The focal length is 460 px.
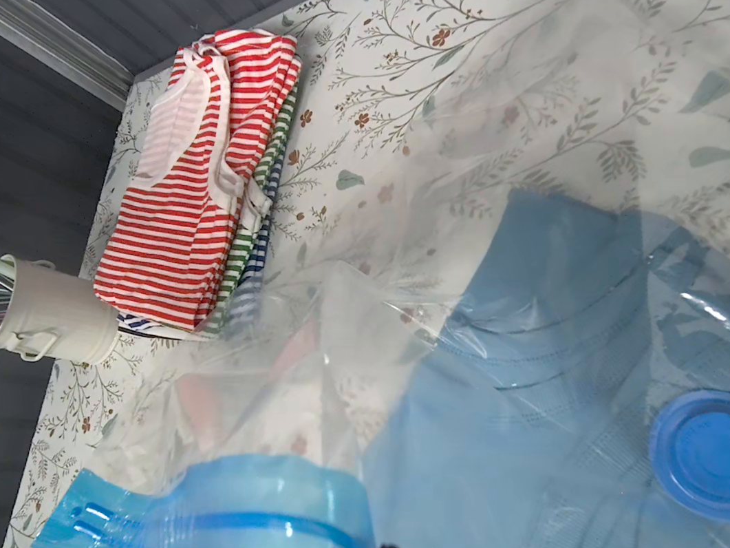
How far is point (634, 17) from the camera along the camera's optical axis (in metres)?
0.31

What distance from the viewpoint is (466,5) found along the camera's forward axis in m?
0.40

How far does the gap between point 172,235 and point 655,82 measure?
0.41m

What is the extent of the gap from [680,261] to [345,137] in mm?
285

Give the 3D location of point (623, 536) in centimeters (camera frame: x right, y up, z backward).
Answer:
(12.5, -11.8, -21.2)

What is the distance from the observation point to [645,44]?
0.973ft

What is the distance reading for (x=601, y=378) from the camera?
9.45 inches

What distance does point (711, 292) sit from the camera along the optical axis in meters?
0.23

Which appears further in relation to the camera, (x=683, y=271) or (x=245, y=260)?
(x=245, y=260)

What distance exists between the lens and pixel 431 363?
0.988 ft

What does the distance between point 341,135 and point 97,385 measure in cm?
39.6

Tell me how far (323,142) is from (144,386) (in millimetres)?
300

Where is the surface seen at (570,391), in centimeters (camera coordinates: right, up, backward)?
(11.3, -6.0, -24.7)

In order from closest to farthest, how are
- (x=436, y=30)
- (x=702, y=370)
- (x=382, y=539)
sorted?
(x=702, y=370) → (x=382, y=539) → (x=436, y=30)

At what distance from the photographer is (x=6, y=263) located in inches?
19.83

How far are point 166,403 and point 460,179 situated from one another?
0.34 metres

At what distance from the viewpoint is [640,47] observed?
0.978 feet

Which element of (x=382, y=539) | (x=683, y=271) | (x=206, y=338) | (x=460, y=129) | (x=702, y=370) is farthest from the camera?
(x=206, y=338)

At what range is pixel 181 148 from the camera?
0.49 metres

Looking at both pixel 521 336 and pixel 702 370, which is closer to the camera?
pixel 702 370

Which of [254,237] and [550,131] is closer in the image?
[550,131]

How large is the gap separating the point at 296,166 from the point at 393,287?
0.573 ft

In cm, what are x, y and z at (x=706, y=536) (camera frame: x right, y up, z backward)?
(15.6, -11.2, -19.8)
